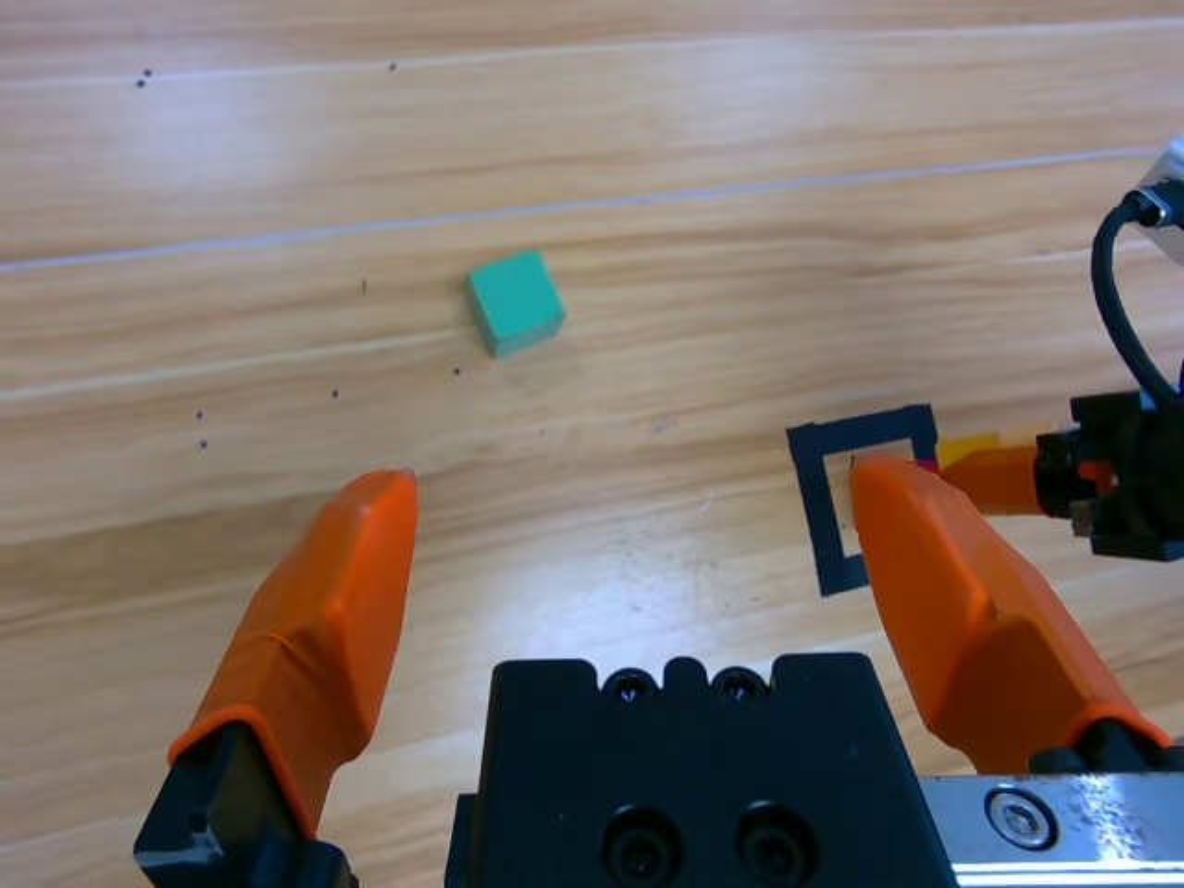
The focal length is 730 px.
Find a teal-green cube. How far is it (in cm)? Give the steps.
Location: (515, 304)
Edge pixels: (478, 318), (553, 288)
Apparent size = sqrt((553 - 478)^2 + (318 - 288)^2) = 81 px
Physical size: about 4.3 cm
Distance = focal length * physical size / apparent size = 730 * 4.3 / 81 = 38.8 cm
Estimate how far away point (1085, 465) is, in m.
0.291
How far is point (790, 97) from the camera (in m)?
0.473
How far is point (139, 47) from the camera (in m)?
0.399
